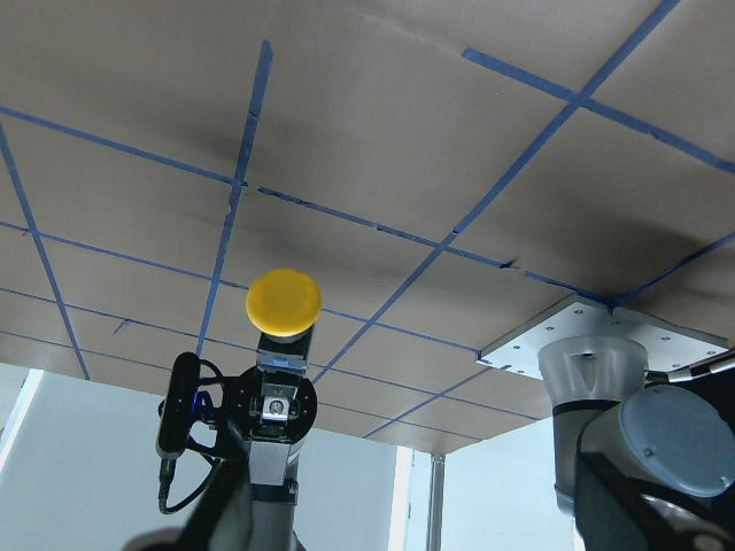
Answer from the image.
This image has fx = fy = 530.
What's the depth to point <123, 95>? Round it. Answer: Roughly 48 cm.
camera to point <326, 316> distance pls
Round it. Answer: Roughly 82 cm.
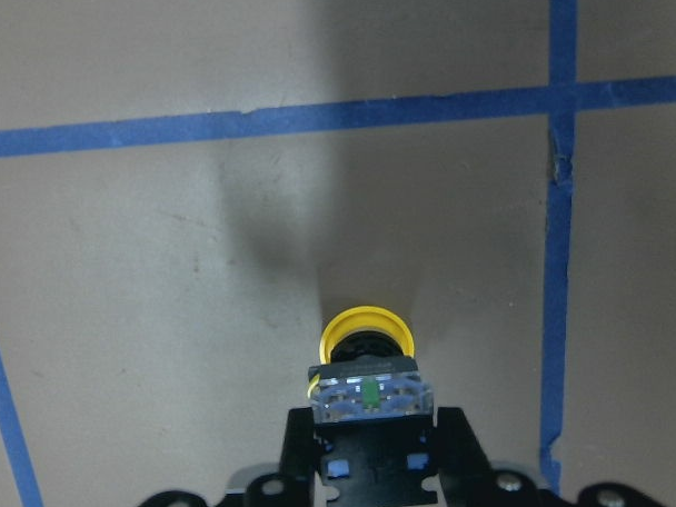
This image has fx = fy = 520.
What's the depth to point <383, 322>? Round it. Answer: Roughly 21 cm.
camera to point <158, 255> distance pls
Round it. Answer: Roughly 21 cm.
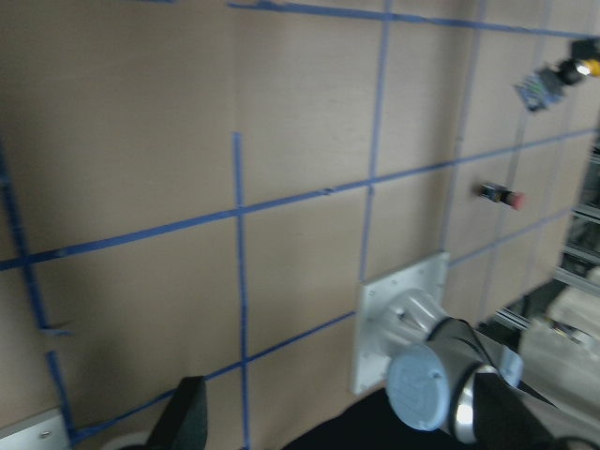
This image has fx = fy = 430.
What's the depth to point <119, 80>? Round it. Answer: Roughly 42 cm.
camera to point <131, 134> distance pls
Round it. Answer: Roughly 45 cm.
